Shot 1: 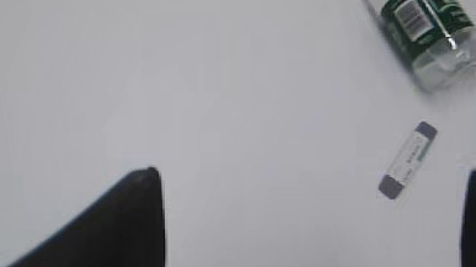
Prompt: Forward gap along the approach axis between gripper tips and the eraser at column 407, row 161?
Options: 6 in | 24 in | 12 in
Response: 12 in

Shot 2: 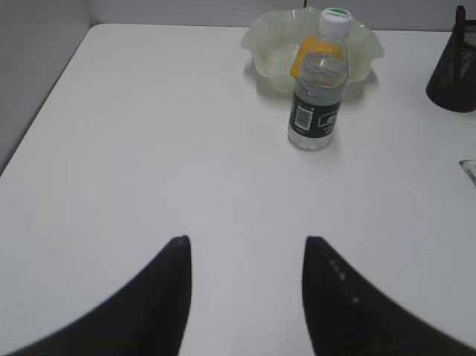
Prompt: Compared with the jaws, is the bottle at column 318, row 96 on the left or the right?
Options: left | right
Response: right

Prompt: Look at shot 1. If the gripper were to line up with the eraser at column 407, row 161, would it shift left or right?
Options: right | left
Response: right

